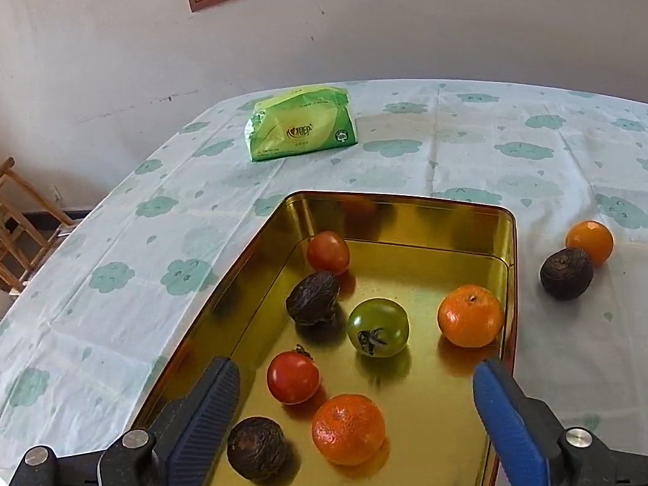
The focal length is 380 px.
> Starting at the green tomato at column 380, row 322 and applying the offset to the dark wrinkled fruit at column 566, row 273 twice, on which side of the dark wrinkled fruit at column 566, row 273 do you land, left or right? Return JSON.
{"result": "right"}
> After rotating the picture half a turn, is the dark wrinkled fruit at column 566, row 273 on the right or left of the red tomato at column 328, row 253? Return JSON.
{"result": "left"}
> In standard image coordinates, where y grows downward, which of the green tomato at column 380, row 322 or the tangerine at column 349, row 422 has the smaller y value? Return JSON.
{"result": "the green tomato"}
> A shout from the camera bounces off each object. Which of the red tomato at column 328, row 253 or the tangerine at column 349, row 422 sends its echo back quicker? Return JSON.
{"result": "the tangerine"}
